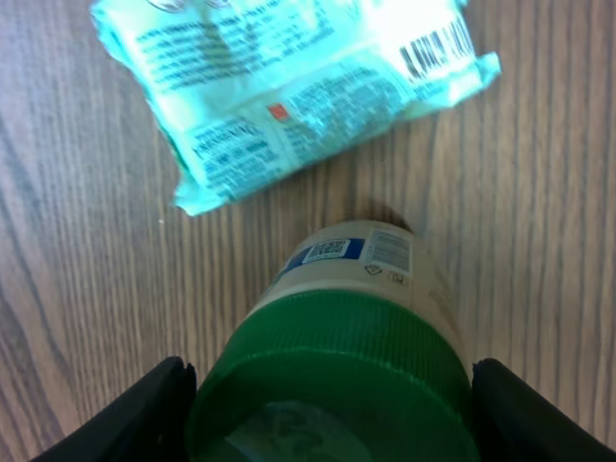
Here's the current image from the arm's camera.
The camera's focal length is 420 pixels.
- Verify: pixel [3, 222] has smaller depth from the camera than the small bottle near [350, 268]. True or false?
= false
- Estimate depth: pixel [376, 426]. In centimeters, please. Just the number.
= 7
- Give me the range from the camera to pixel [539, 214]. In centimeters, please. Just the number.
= 17
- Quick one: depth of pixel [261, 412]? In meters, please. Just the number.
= 0.08
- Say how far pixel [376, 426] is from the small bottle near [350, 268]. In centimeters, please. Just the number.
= 4
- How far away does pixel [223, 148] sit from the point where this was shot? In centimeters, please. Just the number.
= 13
